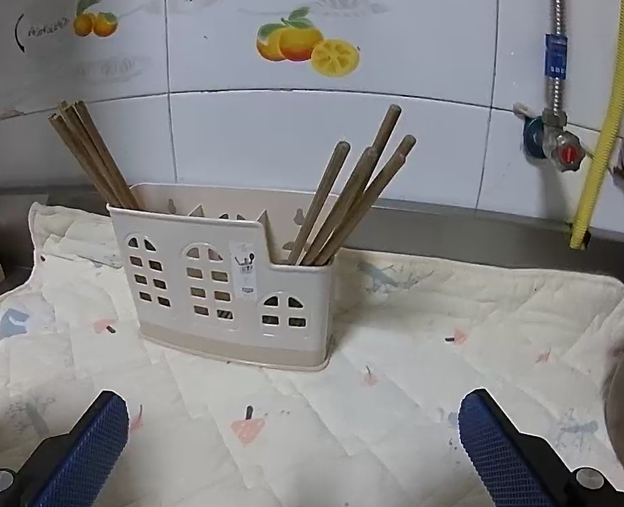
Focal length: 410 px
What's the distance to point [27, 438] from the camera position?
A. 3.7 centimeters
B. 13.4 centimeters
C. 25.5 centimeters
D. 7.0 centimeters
C. 25.5 centimeters
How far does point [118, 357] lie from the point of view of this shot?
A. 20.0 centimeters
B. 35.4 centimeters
B. 35.4 centimeters
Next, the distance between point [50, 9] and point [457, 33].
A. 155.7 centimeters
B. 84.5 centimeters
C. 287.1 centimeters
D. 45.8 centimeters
D. 45.8 centimeters
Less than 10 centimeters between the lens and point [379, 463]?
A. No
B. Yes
A. No
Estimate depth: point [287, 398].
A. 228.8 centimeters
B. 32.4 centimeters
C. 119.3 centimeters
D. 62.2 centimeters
B. 32.4 centimeters
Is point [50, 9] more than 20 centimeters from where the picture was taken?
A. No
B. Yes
B. Yes
